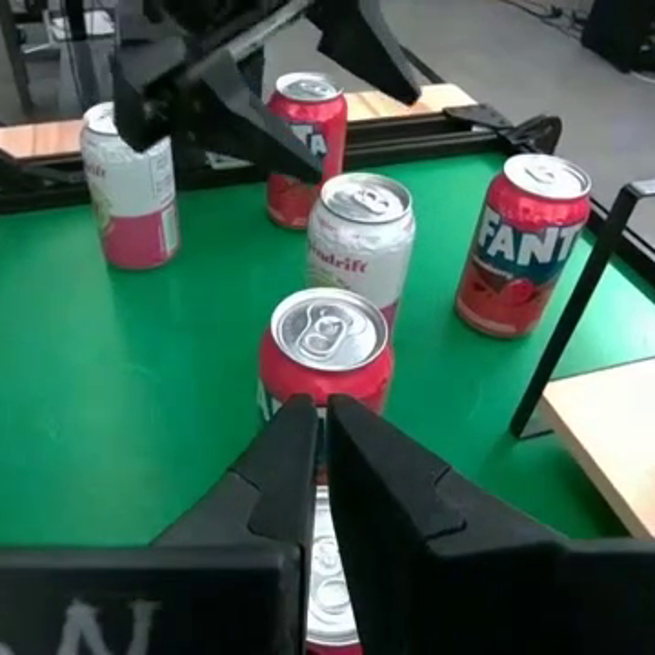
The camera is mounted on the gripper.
the red Fanta can grasp width ... 6.3 cm.
the red Fanta can real-world length ... 12.9 cm.
the red Fanta can camera range ... 38.3 cm.
